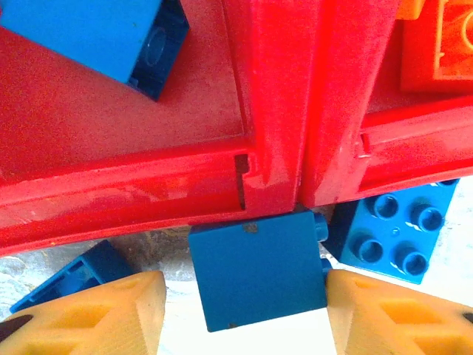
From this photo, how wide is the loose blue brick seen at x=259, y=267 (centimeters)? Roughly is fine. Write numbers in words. Four centimetres.
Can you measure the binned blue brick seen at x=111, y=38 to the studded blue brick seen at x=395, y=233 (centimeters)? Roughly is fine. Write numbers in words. Eleven centimetres.
